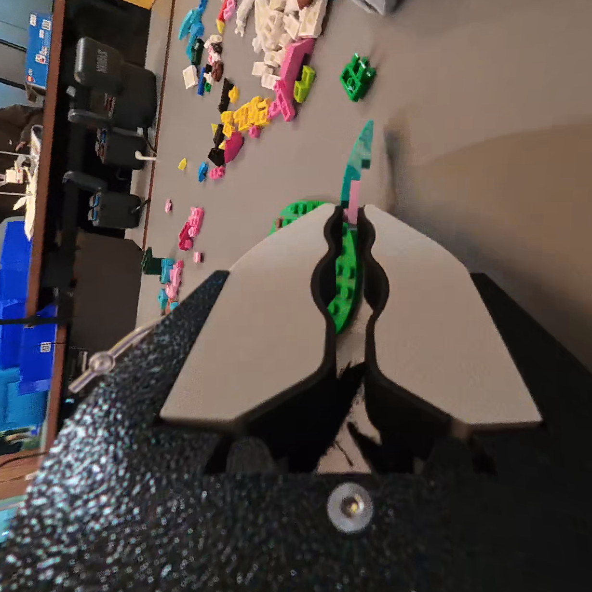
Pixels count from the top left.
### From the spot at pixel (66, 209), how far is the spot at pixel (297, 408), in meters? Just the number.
1.769

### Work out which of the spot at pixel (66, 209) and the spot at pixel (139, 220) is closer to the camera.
spot at pixel (139, 220)

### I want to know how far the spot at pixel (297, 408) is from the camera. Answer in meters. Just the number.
0.073

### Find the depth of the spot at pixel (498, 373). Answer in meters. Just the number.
0.070

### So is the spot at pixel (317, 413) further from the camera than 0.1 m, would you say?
no

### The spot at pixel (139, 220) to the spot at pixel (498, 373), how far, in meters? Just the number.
0.572

